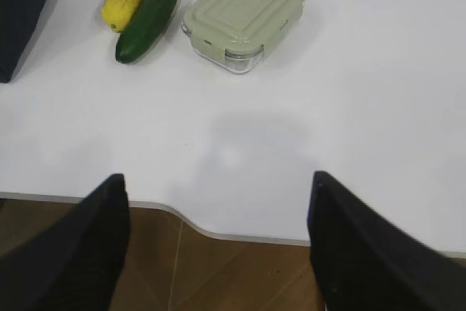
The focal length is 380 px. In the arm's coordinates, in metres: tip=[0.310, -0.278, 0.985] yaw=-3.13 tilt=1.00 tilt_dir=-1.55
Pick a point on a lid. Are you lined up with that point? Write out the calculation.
Lid: pixel (243, 13)
Spot straight below the gripper: (217, 298)
Error right in the image ≈ 0.032 m
Error up in the image ≈ 0.279 m
Image right, in the arm's axes = (cos(yaw), sin(yaw)) = (cos(-3.13), sin(-3.13)) = (-1.000, -0.012)
Image up, in the arm's axes = (-sin(yaw), cos(yaw)) = (0.012, -1.000)
Move = error right · image right + error up · image up = 0.032 · (-1.000, -0.012) + 0.279 · (0.012, -1.000) = (-0.029, -0.279) m
Target = tip + move = (0.310, -0.278) + (-0.029, -0.279) = (0.281, -0.557) m
Distance to move = √((-0.029)² + (-0.279)²) = 0.281 m
Lined up (within 0.02 m)? 0.281 ≥ 0.02, so no
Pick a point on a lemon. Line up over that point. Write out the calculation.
Lemon: pixel (123, 1)
Spot straight below the gripper: (217, 298)
Error right in the image ≈ -0.112 m
Error up in the image ≈ 0.332 m
Image right, in the arm's axes = (cos(yaw), sin(yaw)) = (cos(-3.13), sin(-3.13)) = (-1.000, -0.012)
Image up, in the arm's axes = (-sin(yaw), cos(yaw)) = (0.012, -1.000)
Move = error right · image right + error up · image up = -0.112 · (-1.000, -0.012) + 0.332 · (0.012, -1.000) = (0.116, -0.331) m
Target = tip + move = (0.310, -0.278) + (0.116, -0.331) = (0.426, -0.609) m
Distance to move = √(0.116² + (-0.331)²) = 0.351 m
Already lined up (within 0.02 m)? 0.351 ≥ 0.02, so no
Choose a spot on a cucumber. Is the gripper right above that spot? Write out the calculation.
Cucumber: pixel (149, 21)
Spot straight below the gripper: (217, 298)
Error right in the image ≈ -0.078 m
Error up in the image ≈ 0.301 m
Image right, in the arm's axes = (cos(yaw), sin(yaw)) = (cos(-3.13), sin(-3.13)) = (-1.000, -0.012)
Image up, in the arm's axes = (-sin(yaw), cos(yaw)) = (0.012, -1.000)
Move = error right · image right + error up · image up = -0.078 · (-1.000, -0.012) + 0.301 · (0.012, -1.000) = (0.082, -0.300) m
Target = tip + move = (0.310, -0.278) + (0.082, -0.300) = (0.392, -0.578) m
Distance to move = √(0.082² + (-0.300)²) = 0.311 m
Lined up (within 0.02 m)? 0.311 ≥ 0.02, so no
